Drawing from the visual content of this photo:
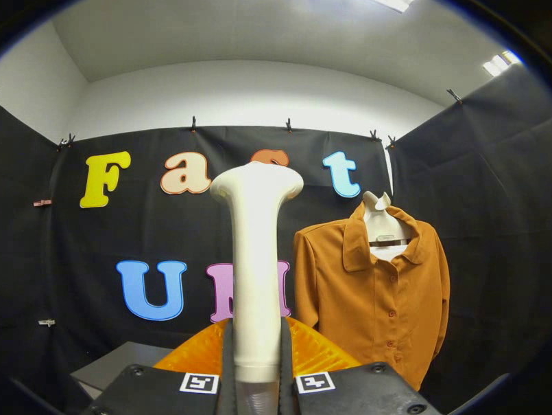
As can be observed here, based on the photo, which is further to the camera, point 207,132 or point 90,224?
point 207,132

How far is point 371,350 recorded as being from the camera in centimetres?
36.1

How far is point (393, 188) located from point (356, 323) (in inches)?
45.69

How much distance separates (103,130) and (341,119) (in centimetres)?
146.3

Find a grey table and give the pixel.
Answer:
(110,367)

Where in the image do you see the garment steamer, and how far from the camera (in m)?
[254, 268], 0.129 m

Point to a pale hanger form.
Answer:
[383, 224]

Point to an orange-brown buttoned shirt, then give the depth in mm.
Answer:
(371, 297), 407 mm

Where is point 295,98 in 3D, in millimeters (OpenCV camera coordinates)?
(140, -805, 1290)

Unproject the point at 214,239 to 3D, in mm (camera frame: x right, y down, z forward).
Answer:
(-257, 153, 915)

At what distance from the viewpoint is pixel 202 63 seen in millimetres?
1261

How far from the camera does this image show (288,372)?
0.222 ft

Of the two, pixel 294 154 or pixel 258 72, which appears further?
pixel 258 72

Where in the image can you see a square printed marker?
[199, 383]

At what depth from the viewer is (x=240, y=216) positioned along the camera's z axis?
15.1 centimetres

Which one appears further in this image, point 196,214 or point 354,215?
point 196,214

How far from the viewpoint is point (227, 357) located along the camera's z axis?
0.080 metres

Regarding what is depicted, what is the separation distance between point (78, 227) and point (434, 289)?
1374 mm

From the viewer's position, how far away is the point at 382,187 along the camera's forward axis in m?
1.205

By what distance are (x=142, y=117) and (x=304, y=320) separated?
4.425 feet

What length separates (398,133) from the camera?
1.405 metres

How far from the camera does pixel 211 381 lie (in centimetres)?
5.5
